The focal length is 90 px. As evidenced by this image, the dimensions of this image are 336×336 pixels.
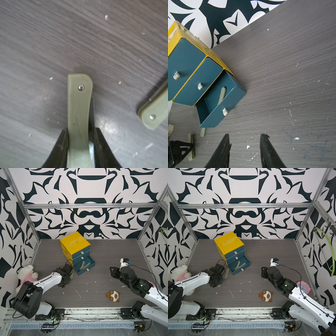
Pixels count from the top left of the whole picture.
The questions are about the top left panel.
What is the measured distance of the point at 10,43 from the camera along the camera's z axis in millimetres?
80

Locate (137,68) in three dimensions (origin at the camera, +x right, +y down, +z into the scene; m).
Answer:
(0.052, -0.014, 0.093)

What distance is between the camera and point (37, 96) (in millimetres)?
92

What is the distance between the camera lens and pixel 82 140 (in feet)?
0.282

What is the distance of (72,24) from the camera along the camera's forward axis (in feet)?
0.265

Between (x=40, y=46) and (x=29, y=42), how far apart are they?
10mm

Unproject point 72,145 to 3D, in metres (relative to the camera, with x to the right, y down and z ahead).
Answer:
(-0.010, 0.051, 0.085)

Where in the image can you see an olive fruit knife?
(79, 116)

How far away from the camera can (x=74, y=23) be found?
81 millimetres

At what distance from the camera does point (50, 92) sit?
0.092 m

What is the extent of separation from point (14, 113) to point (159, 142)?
0.160 metres

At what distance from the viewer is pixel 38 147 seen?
4.05 inches

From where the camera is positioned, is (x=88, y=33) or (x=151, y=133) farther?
(x=151, y=133)

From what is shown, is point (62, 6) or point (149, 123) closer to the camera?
point (62, 6)

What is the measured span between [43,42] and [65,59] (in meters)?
0.024

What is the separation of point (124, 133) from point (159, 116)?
3.8 cm

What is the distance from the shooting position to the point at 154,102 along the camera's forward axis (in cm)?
9.6
